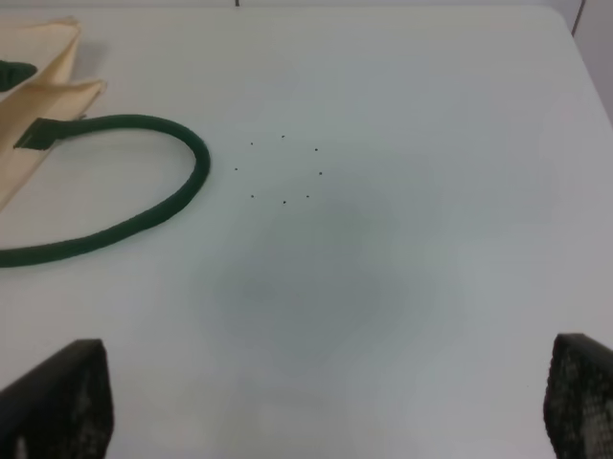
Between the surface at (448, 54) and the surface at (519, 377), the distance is 38.7 cm.
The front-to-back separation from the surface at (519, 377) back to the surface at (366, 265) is 6.1 cm.
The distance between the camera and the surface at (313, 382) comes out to 38.5 cm.
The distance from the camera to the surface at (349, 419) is 36.9 cm.
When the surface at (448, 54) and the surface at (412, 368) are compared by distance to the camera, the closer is the surface at (412, 368).
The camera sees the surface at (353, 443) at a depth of 35.9 cm.
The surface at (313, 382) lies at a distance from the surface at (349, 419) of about 3.3 cm.
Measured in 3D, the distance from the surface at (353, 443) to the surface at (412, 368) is 6.5 cm.
